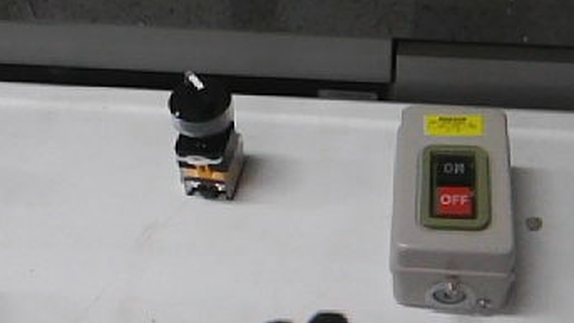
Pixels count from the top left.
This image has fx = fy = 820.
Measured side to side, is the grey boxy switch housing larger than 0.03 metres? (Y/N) Y
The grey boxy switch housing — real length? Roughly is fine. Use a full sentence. Based on the photo, the length of the grey boxy switch housing is estimated at 0.11 metres.
